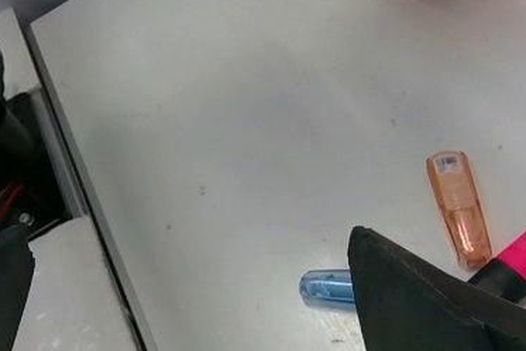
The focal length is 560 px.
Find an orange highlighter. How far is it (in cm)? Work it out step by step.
Position in the image: (449, 169)
Edge pixels: (443, 214), (479, 203)
Apparent size = sqrt((479 - 443)^2 + (214 - 203)^2) = 38 px
Actual size ≈ 2.4 cm
Depth = focal length * actual size / apparent size = 560 * 2.4 / 38 = 35.4 cm
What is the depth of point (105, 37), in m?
0.633
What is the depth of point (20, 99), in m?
0.598
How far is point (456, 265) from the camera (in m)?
0.348
